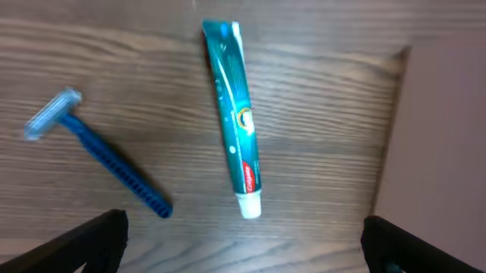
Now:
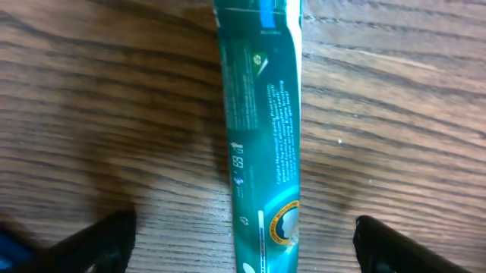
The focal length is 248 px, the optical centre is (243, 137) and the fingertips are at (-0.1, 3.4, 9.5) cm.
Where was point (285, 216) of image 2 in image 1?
[244, 114]
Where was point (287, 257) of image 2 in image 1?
[249, 137]
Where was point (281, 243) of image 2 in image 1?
[244, 127]
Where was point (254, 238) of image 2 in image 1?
[231, 128]
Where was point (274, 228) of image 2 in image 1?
[239, 119]
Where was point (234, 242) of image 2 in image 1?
[224, 137]
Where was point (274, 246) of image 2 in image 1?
[241, 128]
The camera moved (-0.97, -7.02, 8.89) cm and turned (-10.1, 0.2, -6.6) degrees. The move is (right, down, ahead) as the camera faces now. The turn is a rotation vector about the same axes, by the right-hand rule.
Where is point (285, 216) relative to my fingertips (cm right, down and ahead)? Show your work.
Same point in image 1: (244, 114)
Lens distortion: small
Without the rotation = (244, 114) rotated by (10.1, -0.2, 6.6) degrees = (248, 69)
Disparity in y = 69 - 216 = -147 px
Pixels from centre = 69 - 137 = -68 px
Depth = (focal length · move down - pixels from centre · move ahead) / disparity = (248 · (-7.02) - (-68) · 8.89) / (-147) = (-1740.96 - (-604.52)) / (-147) = -1136.44 / (-147) = 7.7 cm
Right of the camera = (x - centre x) · depth / focal length = (285 - 243) · 7.7 / 248 = 1.3 cm
Down from the camera = (y - centre y) · depth / focal length = (216 - 137) · 7.7 / 248 = 2.5 cm
Offset = (right, down, depth) - fingertips = (1.3, 2.5, 7.7) - (-0.1, 3.4, 9.5) = (1.4, -0.9, -1.8) cm
Between the fingers? maybe
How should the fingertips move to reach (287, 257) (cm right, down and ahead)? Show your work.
Same point in image 1: (249, 137)
Lens distortion: small
Without the rotation = (249, 137) rotated by (10.1, -0.2, 6.6) degrees = (251, 94)
Disparity in y = 94 - 257 = -163 px
Pixels from centre = 94 - 137 = -43 px
Depth = (focal length · move down - pixels from centre · move ahead) / disparity = (248 · (-7.02) - (-43) · 8.89) / (-163) = (-1740.96 - (-382.27)) / (-163) = -1358.69 / (-163) = 8.3 cm
Right of the camera = (x - centre x) · depth / focal length = (287 - 243) · 8.3 / 248 = 1.5 cm
Down from the camera = (y - centre y) · depth / focal length = (257 - 137) · 8.3 / 248 = 4.0 cm
Offset = (right, down, depth) - fingertips = (1.5, 4.0, 8.3) - (-0.1, 3.4, 9.5) = (1.6, 0.6, -1.2) cm
Between the fingers? yes
